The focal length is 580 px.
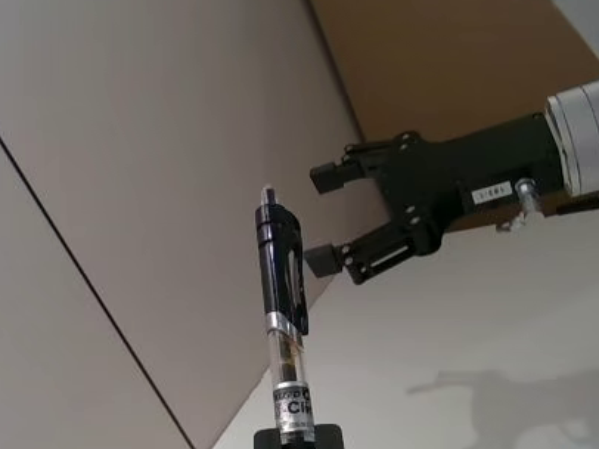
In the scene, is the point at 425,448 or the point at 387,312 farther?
the point at 387,312

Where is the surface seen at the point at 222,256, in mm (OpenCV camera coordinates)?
(-95, 39, 704)

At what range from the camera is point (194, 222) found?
0.675m

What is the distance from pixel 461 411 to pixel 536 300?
16.5 centimetres

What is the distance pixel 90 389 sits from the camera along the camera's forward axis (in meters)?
0.527

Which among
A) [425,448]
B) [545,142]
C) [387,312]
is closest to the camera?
[545,142]

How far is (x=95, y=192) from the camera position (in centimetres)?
56.9

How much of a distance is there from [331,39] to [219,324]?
464mm

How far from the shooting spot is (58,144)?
54.4 centimetres

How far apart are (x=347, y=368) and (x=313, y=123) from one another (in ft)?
1.449

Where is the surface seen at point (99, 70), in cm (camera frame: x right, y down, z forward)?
(-20.6, -15.8, 59.7)

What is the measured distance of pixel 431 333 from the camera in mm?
607

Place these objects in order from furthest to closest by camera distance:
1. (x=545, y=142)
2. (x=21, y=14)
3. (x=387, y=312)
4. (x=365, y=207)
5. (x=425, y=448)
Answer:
(x=365, y=207), (x=387, y=312), (x=21, y=14), (x=425, y=448), (x=545, y=142)

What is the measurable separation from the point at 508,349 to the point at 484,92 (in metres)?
0.397

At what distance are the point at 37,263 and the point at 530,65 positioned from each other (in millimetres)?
627

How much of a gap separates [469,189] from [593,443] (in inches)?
8.81

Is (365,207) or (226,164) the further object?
(365,207)

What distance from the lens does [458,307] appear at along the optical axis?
0.627 meters

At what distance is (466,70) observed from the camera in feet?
2.625

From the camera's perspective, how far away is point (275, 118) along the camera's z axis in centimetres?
84.3

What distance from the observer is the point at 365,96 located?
0.895 metres

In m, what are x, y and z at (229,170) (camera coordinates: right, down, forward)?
(-0.090, -0.068, 0.742)

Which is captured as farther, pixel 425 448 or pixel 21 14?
pixel 21 14
